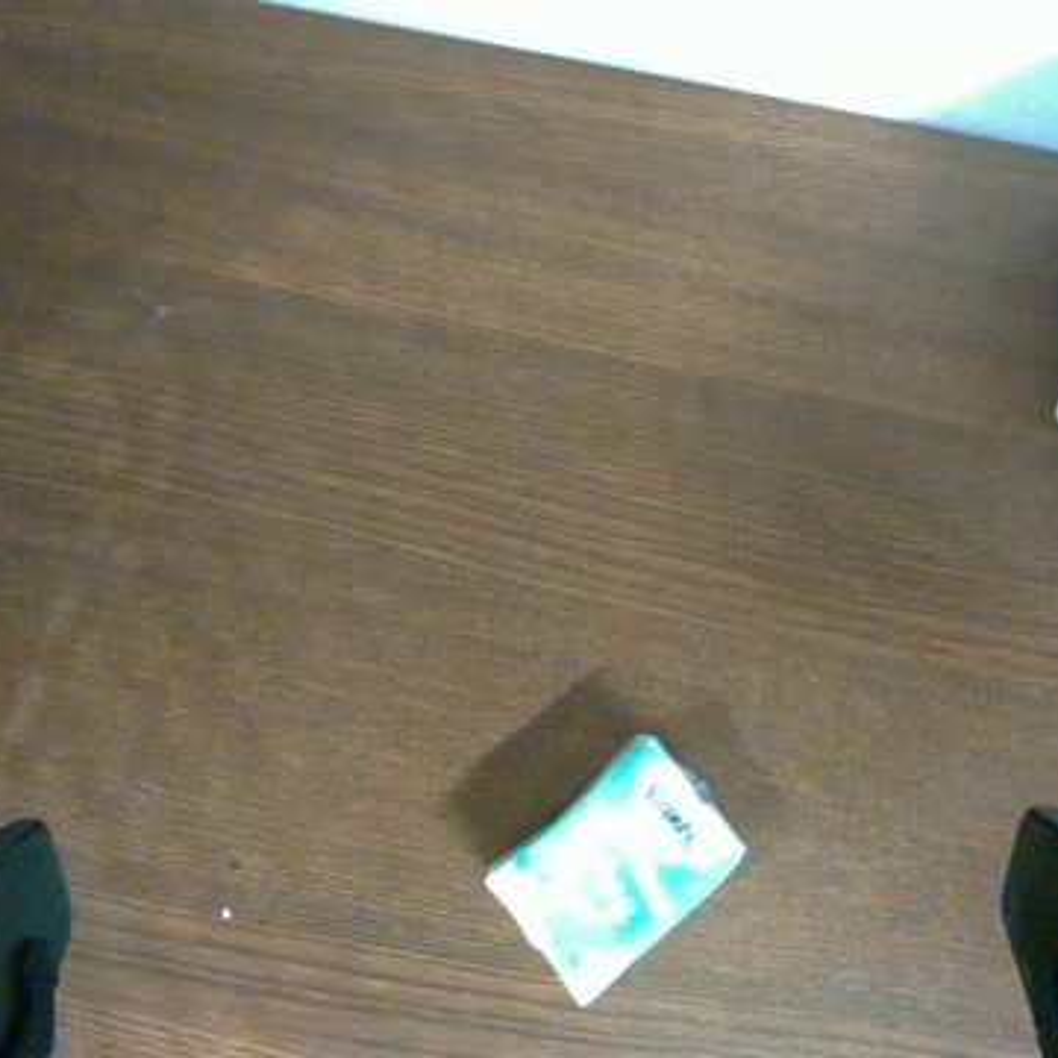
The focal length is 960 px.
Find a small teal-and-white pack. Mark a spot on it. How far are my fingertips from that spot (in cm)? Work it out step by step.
Where the fingertips would meet: pixel (533, 868), depth ≈ 9.5 cm
Small teal-and-white pack: pixel (630, 862), depth ≈ 31.8 cm
Ahead = object depth − fingertip depth = 31.8 − 9.5 = 22.3 cm
Right of the fingertips ≈ 3.0 cm
Down from the fingertips ≈ 7.7 cm
Distance = √(ahead² + right² + down²) = √(22.3² + 3.0² + 7.7²) = 23.8 cm
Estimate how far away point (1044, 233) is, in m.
0.43
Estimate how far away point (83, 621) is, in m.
0.36
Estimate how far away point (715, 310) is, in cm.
41.5
